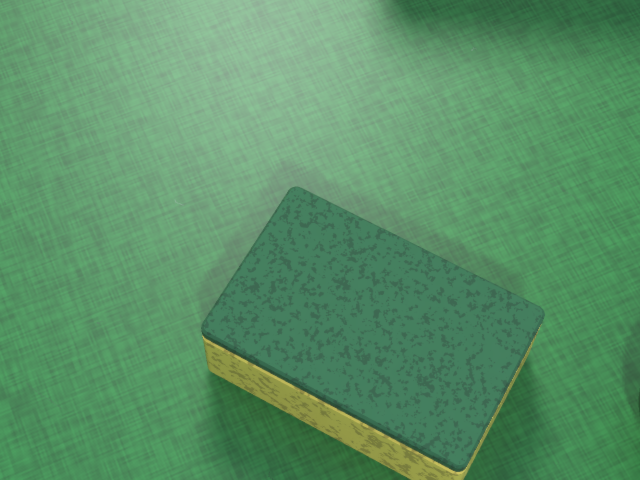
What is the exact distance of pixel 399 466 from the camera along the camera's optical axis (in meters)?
0.484

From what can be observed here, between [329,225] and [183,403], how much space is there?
3.49 inches

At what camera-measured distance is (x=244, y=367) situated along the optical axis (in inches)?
18.96

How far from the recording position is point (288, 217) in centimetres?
49.4

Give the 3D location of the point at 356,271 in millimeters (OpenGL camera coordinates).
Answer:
(13, -12, -485)

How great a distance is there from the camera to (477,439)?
1.498ft

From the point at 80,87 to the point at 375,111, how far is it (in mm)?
127

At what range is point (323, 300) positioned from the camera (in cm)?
47.9

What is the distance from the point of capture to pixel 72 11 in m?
0.584

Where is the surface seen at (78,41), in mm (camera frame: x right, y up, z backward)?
(-106, 87, -577)

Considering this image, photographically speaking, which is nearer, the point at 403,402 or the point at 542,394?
the point at 403,402

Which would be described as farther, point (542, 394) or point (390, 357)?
point (542, 394)

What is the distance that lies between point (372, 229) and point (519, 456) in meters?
0.102

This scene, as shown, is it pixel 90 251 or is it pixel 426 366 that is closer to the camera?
pixel 426 366

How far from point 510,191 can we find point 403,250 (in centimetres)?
7.9

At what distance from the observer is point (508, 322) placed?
0.477 metres

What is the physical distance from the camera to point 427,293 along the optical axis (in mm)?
481
